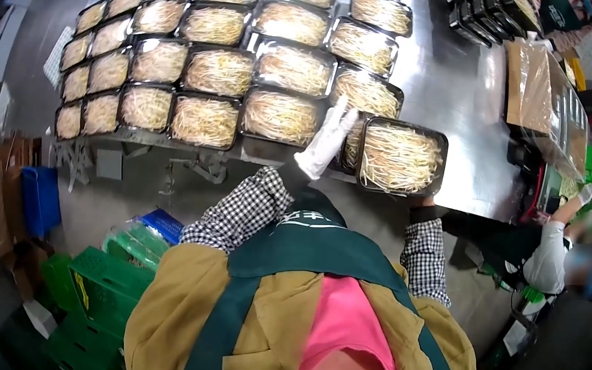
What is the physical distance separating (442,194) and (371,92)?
43.3cm

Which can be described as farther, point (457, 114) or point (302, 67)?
point (457, 114)

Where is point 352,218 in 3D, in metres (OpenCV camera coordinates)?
(0.344, 0.202, 1.376)

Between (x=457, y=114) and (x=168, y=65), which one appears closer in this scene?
(x=168, y=65)

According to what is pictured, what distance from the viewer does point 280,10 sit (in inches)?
17.86

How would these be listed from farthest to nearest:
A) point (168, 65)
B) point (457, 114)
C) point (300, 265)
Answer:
point (457, 114), point (168, 65), point (300, 265)

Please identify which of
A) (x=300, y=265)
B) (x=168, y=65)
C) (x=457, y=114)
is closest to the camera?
(x=300, y=265)

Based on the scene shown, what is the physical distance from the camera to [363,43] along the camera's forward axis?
0.478m

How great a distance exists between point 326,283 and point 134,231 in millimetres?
1161

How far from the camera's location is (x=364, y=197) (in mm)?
1393

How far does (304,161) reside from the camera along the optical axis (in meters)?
0.360

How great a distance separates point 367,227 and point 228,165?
961 mm

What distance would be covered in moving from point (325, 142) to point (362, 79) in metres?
0.263

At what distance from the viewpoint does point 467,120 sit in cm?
57.6

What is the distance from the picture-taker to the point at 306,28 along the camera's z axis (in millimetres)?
464

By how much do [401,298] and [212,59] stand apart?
0.591 meters

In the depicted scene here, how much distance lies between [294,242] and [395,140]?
23.2 cm

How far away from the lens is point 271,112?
1.647 feet

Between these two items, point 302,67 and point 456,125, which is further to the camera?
point 456,125

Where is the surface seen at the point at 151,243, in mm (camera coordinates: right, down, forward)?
(-745, 289, 999)

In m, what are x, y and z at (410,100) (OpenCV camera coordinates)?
(0.334, -0.251, 0.591)

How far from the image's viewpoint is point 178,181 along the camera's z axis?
4.527 ft

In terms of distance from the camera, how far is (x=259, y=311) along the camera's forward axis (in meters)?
0.159
